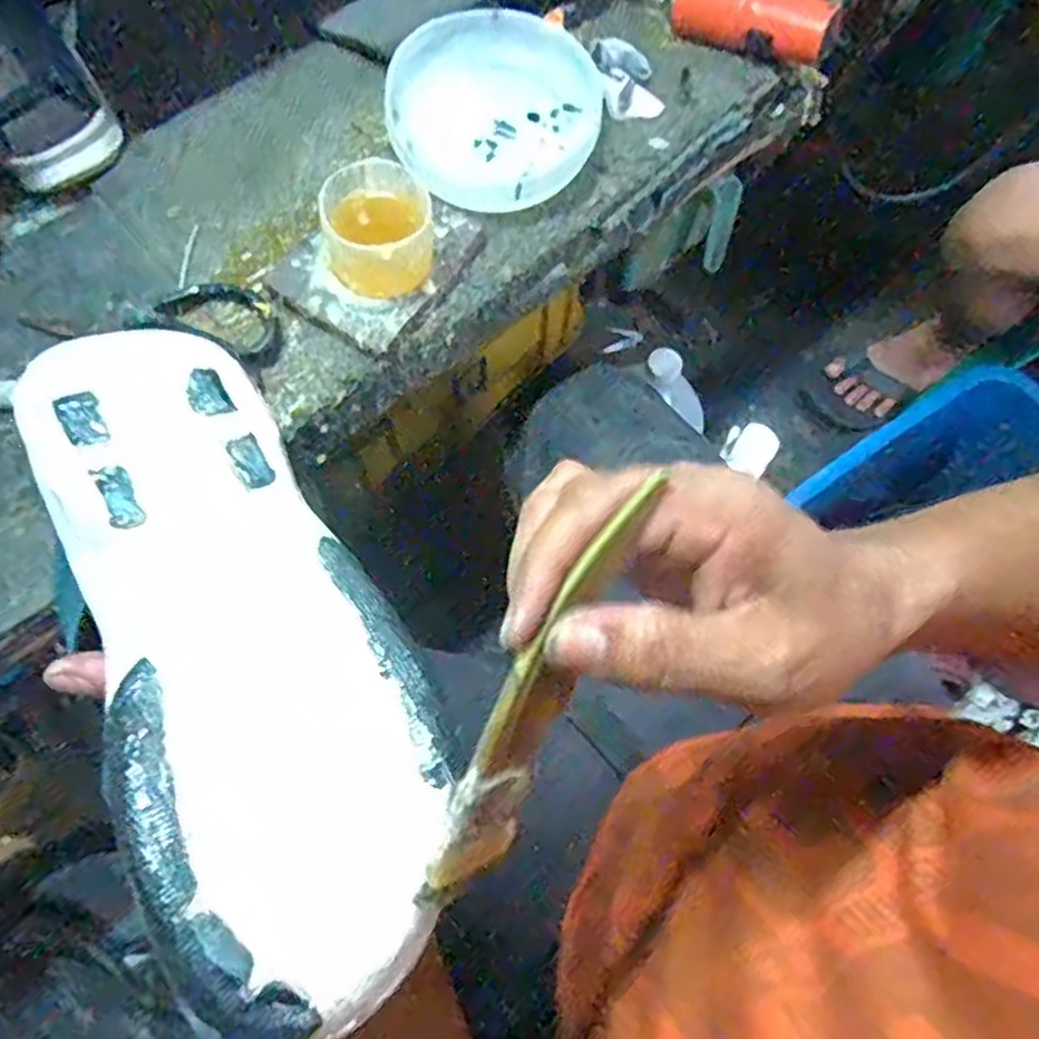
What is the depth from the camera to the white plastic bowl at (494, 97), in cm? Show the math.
Edges: (383, 110), (603, 110)
Physical size across the view ≈ 15.4 cm
Size in the image = 603 - 383 = 220 px
Focal length ≈ 750 px
Depth = focal length × physical size / size in the image = 750 × 15.4 / 220 = 52.5 cm
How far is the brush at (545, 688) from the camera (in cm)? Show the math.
Edges: (616, 511), (444, 907)
Physical size across the view ≈ 12.4 cm
Size in the image = √((616 - 444)² + (907 - 511)²) = 432 px
Depth = focal length × physical size / size in the image = 750 × 12.4 / 432 = 21.5 cm
